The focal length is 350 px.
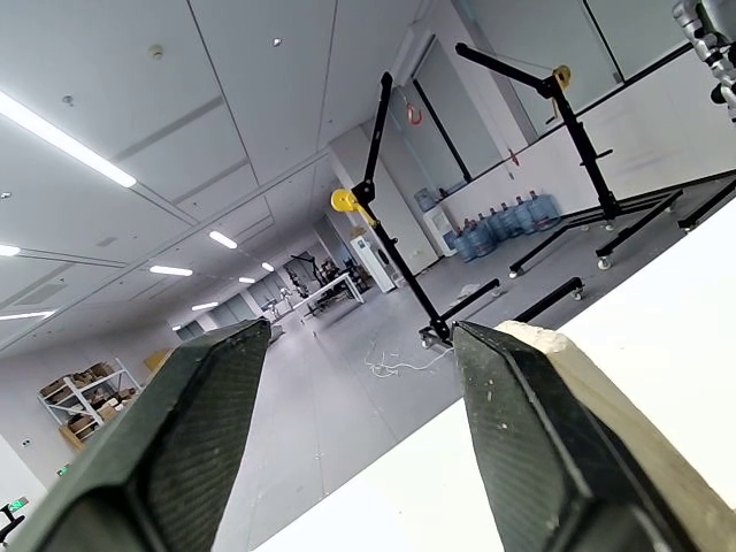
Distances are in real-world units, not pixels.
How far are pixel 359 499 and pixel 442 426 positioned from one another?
0.153 metres

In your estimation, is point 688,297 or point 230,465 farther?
point 688,297

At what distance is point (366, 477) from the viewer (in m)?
0.510

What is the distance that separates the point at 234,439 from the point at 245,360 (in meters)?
0.017

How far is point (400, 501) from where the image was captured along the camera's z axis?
427 millimetres

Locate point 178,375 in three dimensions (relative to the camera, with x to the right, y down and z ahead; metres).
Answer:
(-0.034, 0.013, 0.063)

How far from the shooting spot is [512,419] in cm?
6.7

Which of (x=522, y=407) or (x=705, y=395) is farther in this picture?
(x=705, y=395)

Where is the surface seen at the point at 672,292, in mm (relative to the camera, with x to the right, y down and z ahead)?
(422, -12, 484)

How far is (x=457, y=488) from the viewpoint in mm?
397

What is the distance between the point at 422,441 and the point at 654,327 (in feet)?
1.112

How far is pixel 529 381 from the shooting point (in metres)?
0.065

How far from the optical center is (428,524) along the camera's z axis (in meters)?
0.374

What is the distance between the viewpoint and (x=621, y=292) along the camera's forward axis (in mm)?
557

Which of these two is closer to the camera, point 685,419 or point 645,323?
point 685,419

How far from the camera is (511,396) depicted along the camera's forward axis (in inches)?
2.64

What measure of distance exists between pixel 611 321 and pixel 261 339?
561mm

